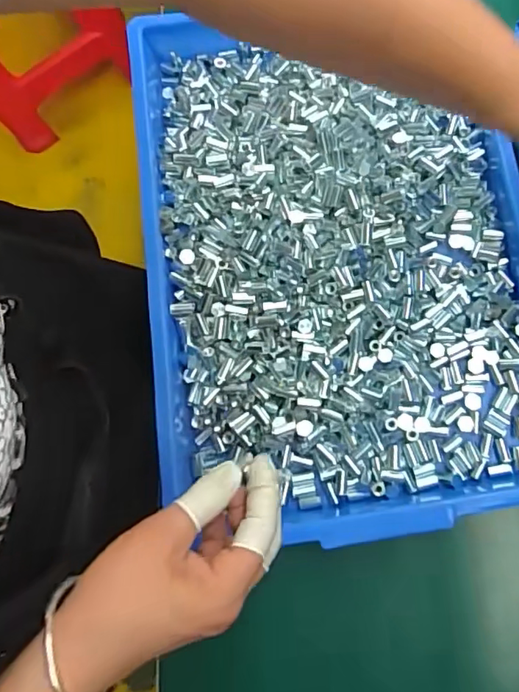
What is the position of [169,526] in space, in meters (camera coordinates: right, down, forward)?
(-0.042, 0.090, 0.280)

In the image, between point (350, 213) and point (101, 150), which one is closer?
point (350, 213)

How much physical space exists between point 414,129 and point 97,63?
1.15 meters

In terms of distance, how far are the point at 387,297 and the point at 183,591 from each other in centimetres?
23.1

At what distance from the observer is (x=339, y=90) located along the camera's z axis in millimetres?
404

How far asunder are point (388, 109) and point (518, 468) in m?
0.30

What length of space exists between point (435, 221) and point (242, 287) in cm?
16.1

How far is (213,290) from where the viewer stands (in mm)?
389

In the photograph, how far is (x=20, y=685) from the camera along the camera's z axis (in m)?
0.26

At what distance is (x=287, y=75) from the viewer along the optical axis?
41.6 cm

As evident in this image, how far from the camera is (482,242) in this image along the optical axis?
0.38 m

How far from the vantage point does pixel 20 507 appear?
0.36 metres

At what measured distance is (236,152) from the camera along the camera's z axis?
15.76 inches

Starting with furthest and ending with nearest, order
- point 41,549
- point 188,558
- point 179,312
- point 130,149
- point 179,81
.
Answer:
point 130,149 > point 179,81 > point 179,312 > point 41,549 > point 188,558

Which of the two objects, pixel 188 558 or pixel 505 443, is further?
pixel 505 443

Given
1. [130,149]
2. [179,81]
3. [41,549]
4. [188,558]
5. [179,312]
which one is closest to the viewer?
[188,558]

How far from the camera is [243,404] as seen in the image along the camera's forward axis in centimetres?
38.7

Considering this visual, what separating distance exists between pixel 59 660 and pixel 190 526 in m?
0.07

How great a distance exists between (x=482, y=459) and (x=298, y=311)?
172mm

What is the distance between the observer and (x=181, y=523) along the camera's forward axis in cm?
28.3

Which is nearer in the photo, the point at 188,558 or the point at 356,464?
the point at 188,558

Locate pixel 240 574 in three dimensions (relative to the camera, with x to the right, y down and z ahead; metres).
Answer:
(-0.006, 0.113, 0.274)

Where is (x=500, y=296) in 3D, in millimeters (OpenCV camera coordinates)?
(185, -37, 362)
